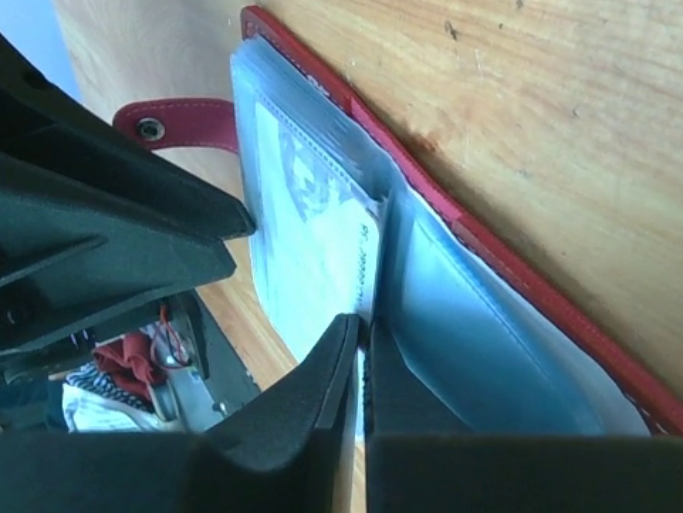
the spot at (233, 381) depth estimate: 40.5cm
distance the spot at (575, 169) to the spot at (233, 381): 34.6cm
deeper object, the spot at (112, 385) vs the spot at (575, 169): The spot at (112, 385)
